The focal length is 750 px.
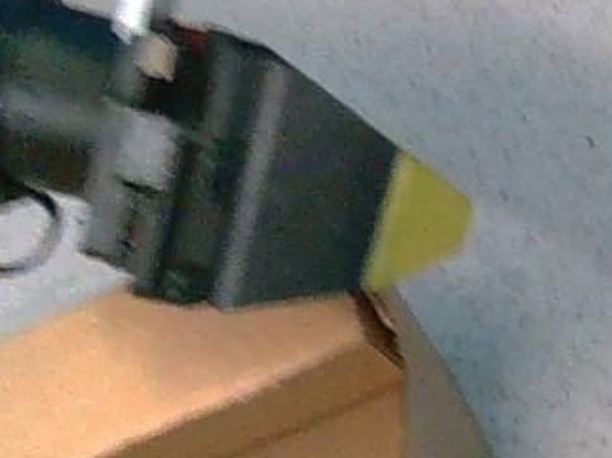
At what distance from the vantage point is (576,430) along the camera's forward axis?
305mm

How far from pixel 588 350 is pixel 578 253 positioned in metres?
0.049

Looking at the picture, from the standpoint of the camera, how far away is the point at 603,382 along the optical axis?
31.0 centimetres

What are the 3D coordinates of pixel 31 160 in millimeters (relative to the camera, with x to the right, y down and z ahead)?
(-76, -19, 221)

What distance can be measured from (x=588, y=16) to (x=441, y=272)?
0.175m

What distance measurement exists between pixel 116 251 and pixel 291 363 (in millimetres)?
53

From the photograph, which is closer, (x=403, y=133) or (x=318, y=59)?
(x=403, y=133)

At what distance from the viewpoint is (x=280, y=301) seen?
0.179 metres

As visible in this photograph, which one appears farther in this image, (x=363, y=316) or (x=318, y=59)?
(x=318, y=59)

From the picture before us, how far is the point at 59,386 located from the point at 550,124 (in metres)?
0.277

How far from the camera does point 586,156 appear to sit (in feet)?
1.201

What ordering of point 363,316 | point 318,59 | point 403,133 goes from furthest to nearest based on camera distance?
1. point 318,59
2. point 403,133
3. point 363,316

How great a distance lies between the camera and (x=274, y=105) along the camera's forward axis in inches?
6.64

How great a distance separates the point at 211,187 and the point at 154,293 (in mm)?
29

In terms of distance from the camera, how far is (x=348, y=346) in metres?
0.194

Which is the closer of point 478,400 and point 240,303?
point 240,303

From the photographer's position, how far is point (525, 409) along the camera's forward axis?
318 mm

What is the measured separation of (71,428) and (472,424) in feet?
0.510

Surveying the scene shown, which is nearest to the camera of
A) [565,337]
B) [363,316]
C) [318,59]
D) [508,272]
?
[363,316]

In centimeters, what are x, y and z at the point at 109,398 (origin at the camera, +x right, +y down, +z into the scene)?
(-5.4, 4.7, 21.2)

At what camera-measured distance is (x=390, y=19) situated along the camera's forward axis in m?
0.463

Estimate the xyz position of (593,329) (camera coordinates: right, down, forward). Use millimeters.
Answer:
(131, 46, 323)

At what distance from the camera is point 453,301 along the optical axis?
0.357 meters
